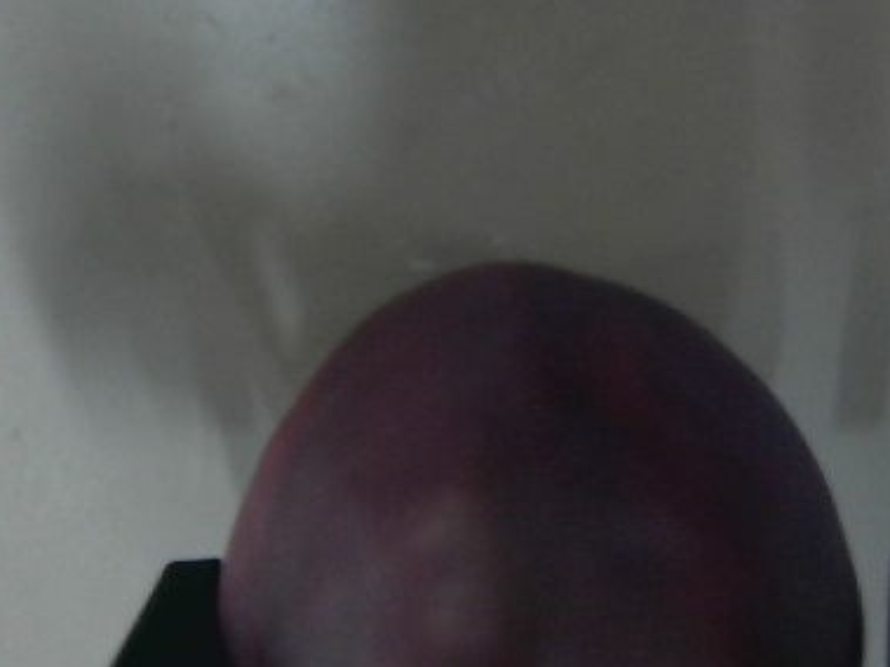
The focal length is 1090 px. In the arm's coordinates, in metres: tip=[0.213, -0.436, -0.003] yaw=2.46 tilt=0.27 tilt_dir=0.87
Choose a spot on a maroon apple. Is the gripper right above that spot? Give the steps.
Maroon apple: pixel (536, 522)
Going straight down, the gripper lands at: (548, 552)
Error right in the image ≈ -0.004 m
Error up in the image ≈ 0.037 m
Image right, in the arm's axes = (cos(yaw), sin(yaw)) = (cos(2.46), sin(2.46)) = (-0.777, 0.630)
Image up, in the arm's axes = (-sin(yaw), cos(yaw)) = (-0.630, -0.777)
Move = error right · image right + error up · image up = -0.004 · (-0.777, 0.630) + 0.037 · (-0.630, -0.777) = (-0.020, -0.031) m
Target = tip + move = (0.213, -0.436) + (-0.020, -0.031) = (0.193, -0.467) m
Length of the move = √((-0.020)² + (-0.031)²) = 0.037 m
Lined up (within 0.02 m)? 0.037 ≥ 0.02, so no
